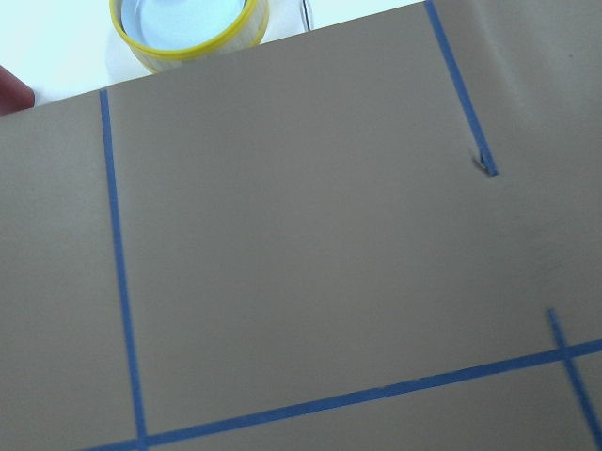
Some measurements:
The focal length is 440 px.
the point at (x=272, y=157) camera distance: 18.7 inches.
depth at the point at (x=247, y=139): 19.1 inches.
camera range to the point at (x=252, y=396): 16.4 inches.
